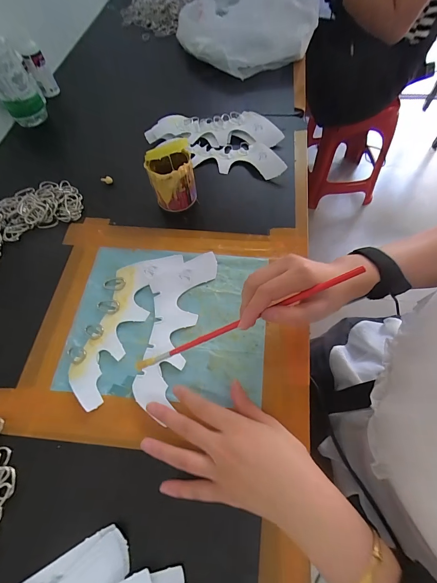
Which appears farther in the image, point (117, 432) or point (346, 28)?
point (346, 28)

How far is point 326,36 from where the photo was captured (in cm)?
82.1

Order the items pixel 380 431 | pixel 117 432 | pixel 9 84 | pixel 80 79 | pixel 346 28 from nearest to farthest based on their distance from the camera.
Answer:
1. pixel 380 431
2. pixel 117 432
3. pixel 9 84
4. pixel 80 79
5. pixel 346 28

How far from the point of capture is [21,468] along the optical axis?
31.3cm

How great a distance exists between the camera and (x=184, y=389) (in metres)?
0.304

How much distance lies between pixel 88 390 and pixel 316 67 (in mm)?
1059

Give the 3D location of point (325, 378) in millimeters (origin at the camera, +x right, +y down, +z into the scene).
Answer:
(181, 147, 491)

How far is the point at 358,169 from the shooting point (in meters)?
1.549

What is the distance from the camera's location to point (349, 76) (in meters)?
0.950

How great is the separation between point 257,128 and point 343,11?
61.9cm

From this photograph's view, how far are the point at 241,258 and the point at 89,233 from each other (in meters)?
0.243

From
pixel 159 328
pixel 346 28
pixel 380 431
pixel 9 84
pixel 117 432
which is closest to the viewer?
pixel 380 431

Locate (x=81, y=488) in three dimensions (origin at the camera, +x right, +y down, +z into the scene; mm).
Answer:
(-154, 220, 325)

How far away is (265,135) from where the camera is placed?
20.38 inches

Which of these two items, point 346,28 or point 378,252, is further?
point 346,28

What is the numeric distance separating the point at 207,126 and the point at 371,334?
18.51 inches

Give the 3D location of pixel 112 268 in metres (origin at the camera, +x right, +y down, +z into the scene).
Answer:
(-0.152, -0.034, 0.416)

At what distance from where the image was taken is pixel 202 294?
389mm

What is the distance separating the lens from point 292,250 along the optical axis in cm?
41.1

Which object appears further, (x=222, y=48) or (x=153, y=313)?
(x=222, y=48)

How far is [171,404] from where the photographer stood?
32.5cm

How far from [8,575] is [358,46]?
51.66 inches

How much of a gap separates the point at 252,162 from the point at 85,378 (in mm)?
417
